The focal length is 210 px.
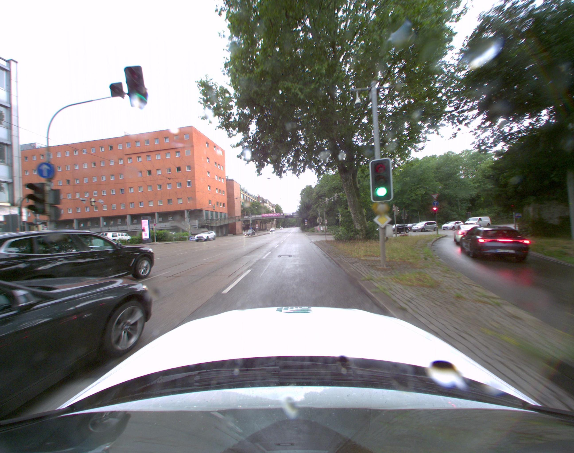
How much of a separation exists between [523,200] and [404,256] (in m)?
15.3

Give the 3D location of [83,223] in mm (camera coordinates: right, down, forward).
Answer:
(-59902, -356, 62100)

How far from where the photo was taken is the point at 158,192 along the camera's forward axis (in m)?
54.8

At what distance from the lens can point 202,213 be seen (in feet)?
184

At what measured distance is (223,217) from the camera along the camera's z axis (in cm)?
6756

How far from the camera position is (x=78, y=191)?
58.6 m

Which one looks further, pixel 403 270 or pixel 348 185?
pixel 348 185

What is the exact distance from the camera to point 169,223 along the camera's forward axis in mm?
51209

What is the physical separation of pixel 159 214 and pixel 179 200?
8.93m

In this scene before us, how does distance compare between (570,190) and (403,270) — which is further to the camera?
(570,190)

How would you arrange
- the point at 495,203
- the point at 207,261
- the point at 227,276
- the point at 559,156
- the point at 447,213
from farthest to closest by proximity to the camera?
the point at 447,213
the point at 495,203
the point at 559,156
the point at 207,261
the point at 227,276

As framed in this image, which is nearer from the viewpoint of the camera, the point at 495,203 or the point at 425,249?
the point at 425,249

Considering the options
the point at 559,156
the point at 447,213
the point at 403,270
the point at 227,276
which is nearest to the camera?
the point at 403,270

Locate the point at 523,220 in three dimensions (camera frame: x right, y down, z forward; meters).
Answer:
(18.29, -0.36, 16.86)

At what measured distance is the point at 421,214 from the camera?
5376 centimetres

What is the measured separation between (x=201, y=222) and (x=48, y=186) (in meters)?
46.1

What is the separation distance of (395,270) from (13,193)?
32549 mm

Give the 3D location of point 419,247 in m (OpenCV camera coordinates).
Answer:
(7.52, 1.30, 12.61)

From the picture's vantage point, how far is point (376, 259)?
860 cm

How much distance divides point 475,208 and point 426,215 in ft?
51.1

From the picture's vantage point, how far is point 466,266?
302 inches

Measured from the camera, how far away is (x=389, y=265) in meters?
7.52

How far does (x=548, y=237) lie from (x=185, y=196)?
59.2m
